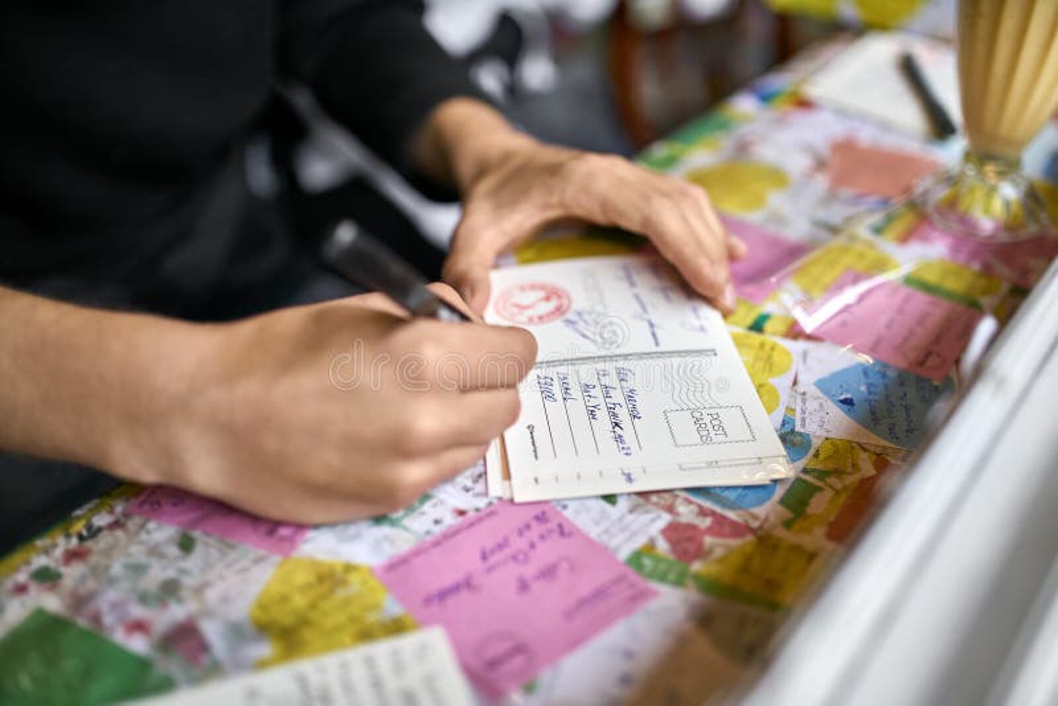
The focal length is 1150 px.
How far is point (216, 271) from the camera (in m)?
0.827
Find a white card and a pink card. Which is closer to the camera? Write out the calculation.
White card: at (628, 385), depth ≈ 55.9 cm
Pink card: at (513, 590), depth ≈ 46.8 cm
Comparison: 46.8 < 55.9
Closer to the camera: pink card
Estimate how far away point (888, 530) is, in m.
0.435
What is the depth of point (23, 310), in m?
0.520
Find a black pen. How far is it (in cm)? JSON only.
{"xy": [382, 271], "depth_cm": 45.4}
